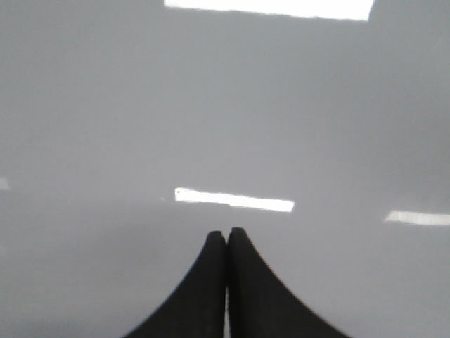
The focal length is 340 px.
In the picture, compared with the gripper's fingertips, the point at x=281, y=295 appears lower.
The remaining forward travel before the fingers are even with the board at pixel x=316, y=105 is 10.5 cm.
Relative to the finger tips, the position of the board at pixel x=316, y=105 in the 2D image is higher.
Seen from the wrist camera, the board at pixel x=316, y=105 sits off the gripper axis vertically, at 3.0 cm up.
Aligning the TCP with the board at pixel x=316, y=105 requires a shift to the right.
